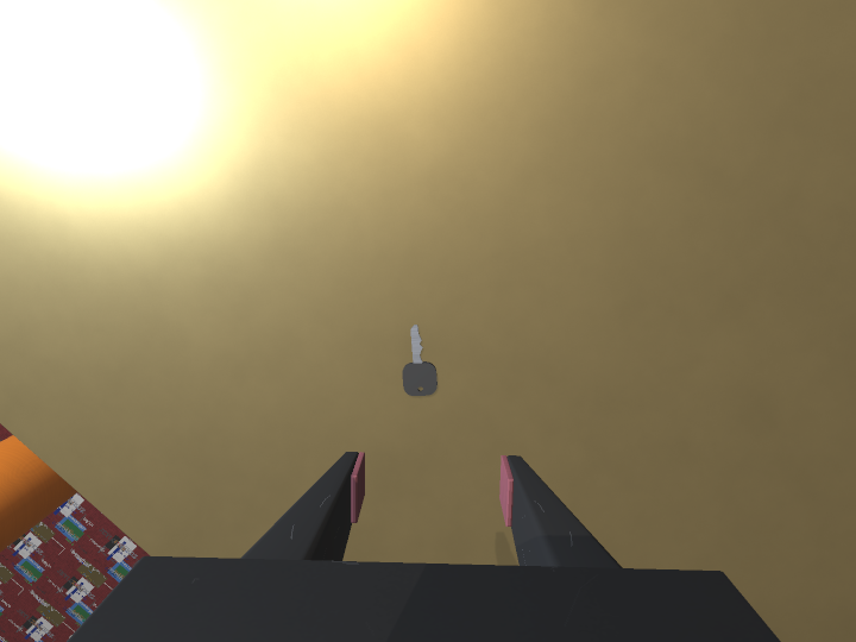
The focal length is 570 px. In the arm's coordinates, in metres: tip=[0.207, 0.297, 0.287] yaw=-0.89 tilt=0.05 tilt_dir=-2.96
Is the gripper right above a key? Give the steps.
Key: pixel (419, 370)
Going straight down, the gripper lands at: (443, 314)
Offset right in the image ~ -0.017 m
Offset up in the image ~ -0.042 m
Image right, in the arm's axes = (cos(yaw), sin(yaw)) = (cos(-0.89), sin(-0.89)) = (0.629, -0.777)
Image up, in the arm's axes = (-sin(yaw), cos(yaw)) = (0.777, 0.629)
Move = offset right * image right + offset up * image up = -0.017 * (0.629, -0.777) + (-0.042) * (0.777, 0.629) = (-0.043, -0.013) m
Target = tip + move = (0.207, 0.297) + (-0.043, -0.013) = (0.164, 0.284) m
Distance to move = sqrt((-0.043)**2 + (-0.013)**2) = 0.045 m
Lined up (within 0.02 m)? 0.045 >= 0.02, so no
